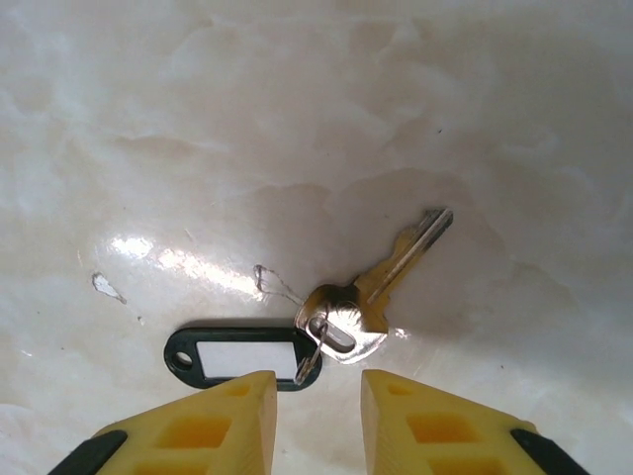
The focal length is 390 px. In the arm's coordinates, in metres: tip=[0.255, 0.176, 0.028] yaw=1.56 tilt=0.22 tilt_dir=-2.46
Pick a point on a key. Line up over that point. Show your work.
Key: at (348, 311)
Where the gripper would land: (328, 344)
Offset right in the image ≈ 0.006 m
Offset up in the image ≈ 0.011 m
Image right, in the arm's axes = (cos(yaw), sin(yaw)) = (cos(1.56), sin(1.56)) = (0.011, 1.000)
Image up, in the arm's axes = (-sin(yaw), cos(yaw)) = (-1.000, 0.011)
Move = offset right × image right + offset up × image up = 0.006 × (0.011, 1.000) + 0.011 × (-1.000, 0.011) = (-0.011, 0.006) m
Goal = tip + move = (0.255, 0.176) + (-0.011, 0.006) = (0.244, 0.182) m
Distance to move = √((-0.011)² + 0.006²) = 0.013 m
Lined up before moving (within 0.02 m)? 0.013 < 0.02, so yes
